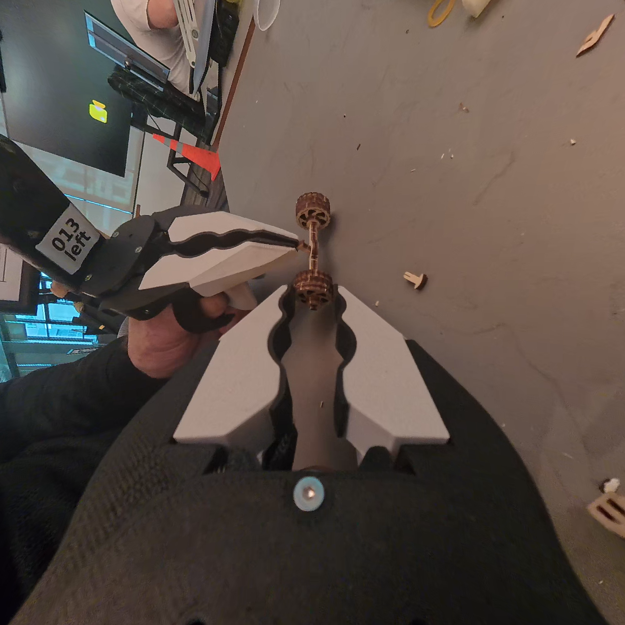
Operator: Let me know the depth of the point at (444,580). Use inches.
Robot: I'd estimate 1.6 in.
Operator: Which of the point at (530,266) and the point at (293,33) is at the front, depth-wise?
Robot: Should be the point at (530,266).
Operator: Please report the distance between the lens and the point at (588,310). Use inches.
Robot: Roughly 2.9 in from the viewpoint.
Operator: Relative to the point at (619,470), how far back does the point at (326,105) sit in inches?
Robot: That's about 5.1 in.
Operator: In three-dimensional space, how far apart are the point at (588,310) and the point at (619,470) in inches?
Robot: That's roughly 1.6 in.
